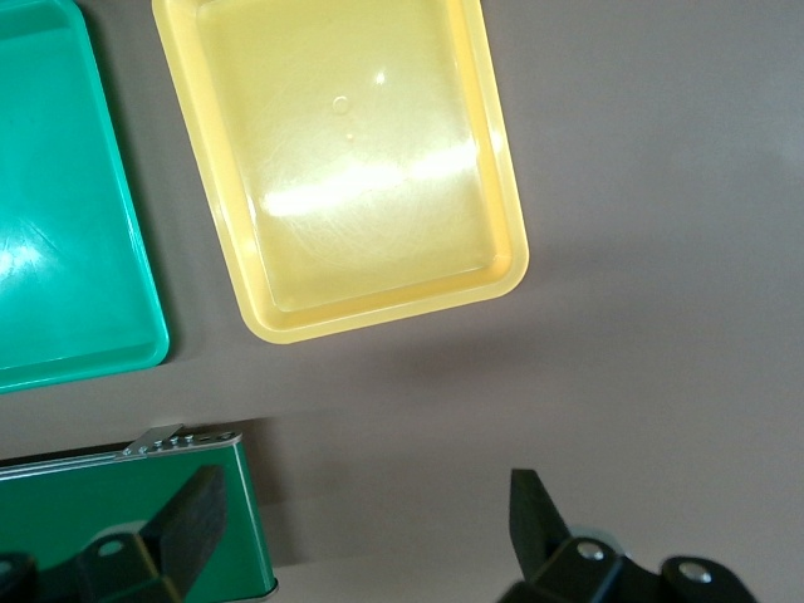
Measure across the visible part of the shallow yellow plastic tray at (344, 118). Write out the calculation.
Real size ≈ 26.3 cm
Edge pixels: (201, 175), (500, 115)
Apparent size = sqrt((500 - 201)^2 + (175 - 115)^2) = 305 px
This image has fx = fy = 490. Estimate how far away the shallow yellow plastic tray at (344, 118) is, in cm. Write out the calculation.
Depth = focal length * real size / apparent size = 490 * 26.3 / 305 = 42.3 cm
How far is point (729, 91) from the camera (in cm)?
42.3
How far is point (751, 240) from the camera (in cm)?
44.5
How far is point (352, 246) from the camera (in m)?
0.457
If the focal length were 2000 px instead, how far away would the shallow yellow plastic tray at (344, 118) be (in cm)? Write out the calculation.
Depth = focal length * real size / apparent size = 2000 * 26.3 / 305 = 172.5 cm
